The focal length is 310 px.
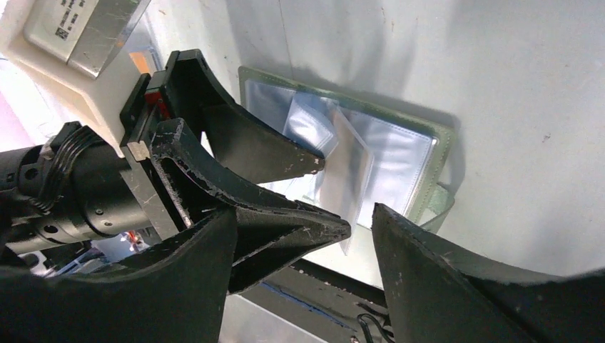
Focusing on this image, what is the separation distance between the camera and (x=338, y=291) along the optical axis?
322 mm

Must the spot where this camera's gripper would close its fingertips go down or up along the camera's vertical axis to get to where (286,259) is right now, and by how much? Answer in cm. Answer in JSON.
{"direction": "down", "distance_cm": 3.4}

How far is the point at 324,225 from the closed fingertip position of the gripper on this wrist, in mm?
30

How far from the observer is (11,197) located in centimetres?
14.2

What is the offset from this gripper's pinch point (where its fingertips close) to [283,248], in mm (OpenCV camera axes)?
(-12, 27, 29)

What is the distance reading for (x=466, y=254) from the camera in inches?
3.35

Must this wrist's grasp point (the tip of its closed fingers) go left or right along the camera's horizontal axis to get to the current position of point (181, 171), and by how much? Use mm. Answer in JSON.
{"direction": "left", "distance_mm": 51}

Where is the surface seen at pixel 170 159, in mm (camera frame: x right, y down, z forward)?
(-53, -5, 121)

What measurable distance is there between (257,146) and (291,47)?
0.070m

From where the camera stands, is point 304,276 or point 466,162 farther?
point 304,276

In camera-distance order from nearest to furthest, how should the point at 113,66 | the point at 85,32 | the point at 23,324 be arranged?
the point at 23,324
the point at 85,32
the point at 113,66

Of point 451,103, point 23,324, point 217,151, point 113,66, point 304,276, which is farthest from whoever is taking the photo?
point 304,276

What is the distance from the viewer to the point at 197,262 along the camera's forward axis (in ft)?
0.305

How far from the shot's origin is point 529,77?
146 mm

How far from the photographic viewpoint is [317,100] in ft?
0.691

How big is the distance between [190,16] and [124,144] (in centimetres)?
15.8

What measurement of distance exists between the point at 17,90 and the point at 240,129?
568mm

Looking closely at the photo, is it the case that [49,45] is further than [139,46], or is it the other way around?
[139,46]

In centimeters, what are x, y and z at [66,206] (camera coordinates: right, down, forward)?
(-11.7, 1.7, 14.9)

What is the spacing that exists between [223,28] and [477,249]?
0.240 meters

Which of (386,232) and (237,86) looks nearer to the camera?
(386,232)

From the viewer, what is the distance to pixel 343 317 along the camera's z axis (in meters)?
0.341

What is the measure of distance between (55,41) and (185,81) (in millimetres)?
75

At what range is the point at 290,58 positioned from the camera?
0.688ft

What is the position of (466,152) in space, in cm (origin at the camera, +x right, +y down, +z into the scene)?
(9.5, -1.2, 18.0)

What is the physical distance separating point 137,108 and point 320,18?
11.6 cm

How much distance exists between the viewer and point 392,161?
0.687ft
